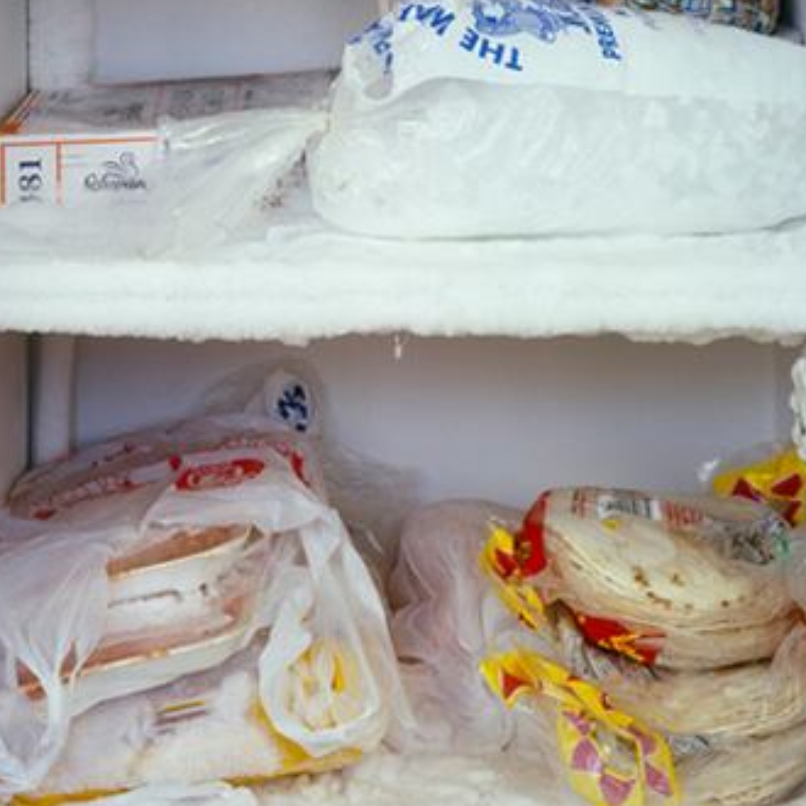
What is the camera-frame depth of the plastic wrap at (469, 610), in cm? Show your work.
Edge pixels: (449, 500), (477, 751)
True size across the view: about 18.9 cm
Size in pixels = sqrt((477 - 449)^2 + (751 - 500)^2) = 253 px
Focal length: about 1590 px
Distance = focal length * true size / size in pixels = 1590 * 18.9 / 253 = 118.8 cm
